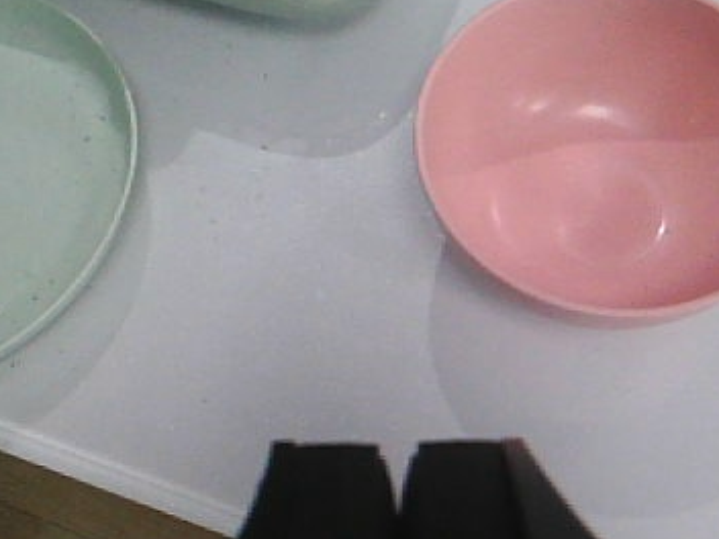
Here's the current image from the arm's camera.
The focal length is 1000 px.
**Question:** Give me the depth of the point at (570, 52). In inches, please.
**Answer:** 15.4 in

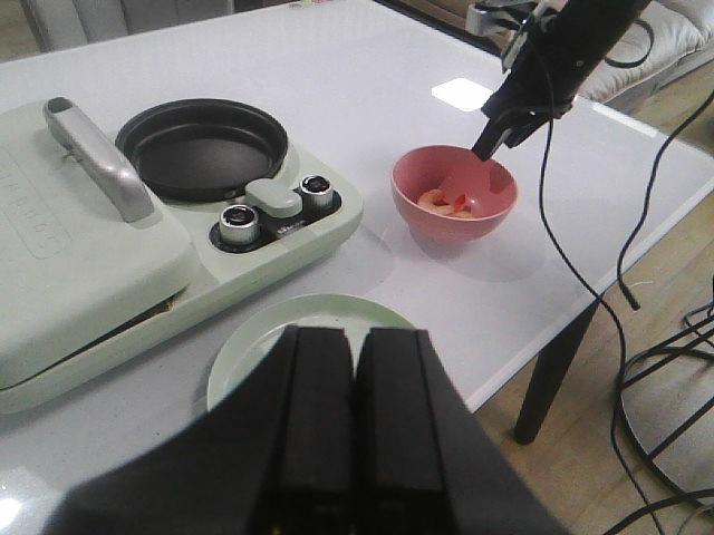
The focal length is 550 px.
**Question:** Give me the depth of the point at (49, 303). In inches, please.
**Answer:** 14.1 in

